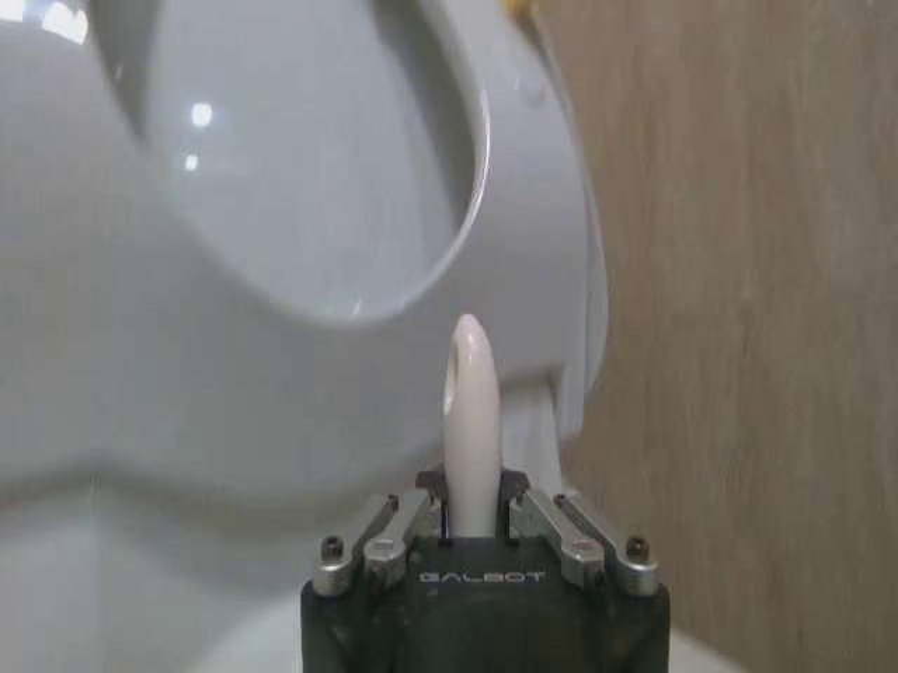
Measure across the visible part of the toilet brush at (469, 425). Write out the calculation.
Real size: about 2.3 cm
Edges: (443, 426), (499, 425)
Apparent size = sqrt((499 - 443)^2 + (426 - 425)^2) = 56 px
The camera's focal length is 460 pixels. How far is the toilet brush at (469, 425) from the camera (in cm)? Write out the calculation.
Distance = focal length * real size / apparent size = 460 * 2.3 / 56 = 18.9 cm
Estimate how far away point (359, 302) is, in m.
0.291
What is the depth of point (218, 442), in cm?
19.3
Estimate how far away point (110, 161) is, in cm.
16.2
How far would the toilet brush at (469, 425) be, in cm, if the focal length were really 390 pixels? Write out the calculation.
Distance = focal length * real size / apparent size = 390 * 2.3 / 56 = 16.0 cm
